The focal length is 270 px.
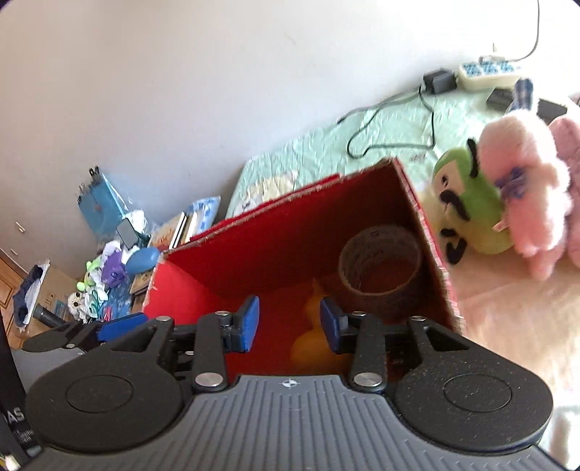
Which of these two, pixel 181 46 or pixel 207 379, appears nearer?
pixel 207 379

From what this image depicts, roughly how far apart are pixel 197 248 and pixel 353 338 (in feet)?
0.806

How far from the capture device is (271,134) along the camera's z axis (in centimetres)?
62.3

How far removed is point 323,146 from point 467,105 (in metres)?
0.305

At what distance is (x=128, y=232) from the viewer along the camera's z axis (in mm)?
687

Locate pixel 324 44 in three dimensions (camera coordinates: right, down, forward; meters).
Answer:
(0.067, -0.394, 0.455)

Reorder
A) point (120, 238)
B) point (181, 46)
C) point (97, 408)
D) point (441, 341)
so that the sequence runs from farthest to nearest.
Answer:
point (120, 238) > point (181, 46) > point (441, 341) > point (97, 408)

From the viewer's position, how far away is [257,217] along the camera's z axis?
260mm

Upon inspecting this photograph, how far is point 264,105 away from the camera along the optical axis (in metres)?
0.569

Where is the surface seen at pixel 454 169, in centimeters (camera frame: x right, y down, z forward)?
(16.4, -6.6, 23.3)

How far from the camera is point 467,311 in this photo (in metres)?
0.211

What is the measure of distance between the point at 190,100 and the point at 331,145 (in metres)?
0.354

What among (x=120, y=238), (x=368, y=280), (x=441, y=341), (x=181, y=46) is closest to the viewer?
(x=441, y=341)

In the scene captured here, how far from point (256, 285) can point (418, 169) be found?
283 mm

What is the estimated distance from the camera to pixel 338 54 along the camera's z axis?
0.469 m

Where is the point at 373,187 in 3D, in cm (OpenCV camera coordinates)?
(7.1, -4.2, 22.7)

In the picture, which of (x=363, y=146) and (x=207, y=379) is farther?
(x=363, y=146)

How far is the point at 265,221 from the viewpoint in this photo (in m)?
0.263

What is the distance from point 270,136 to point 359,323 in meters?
0.603

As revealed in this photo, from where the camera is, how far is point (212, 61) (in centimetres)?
49.0

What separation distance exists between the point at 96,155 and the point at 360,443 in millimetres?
941

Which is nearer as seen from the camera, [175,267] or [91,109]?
[175,267]

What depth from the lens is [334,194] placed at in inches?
9.34
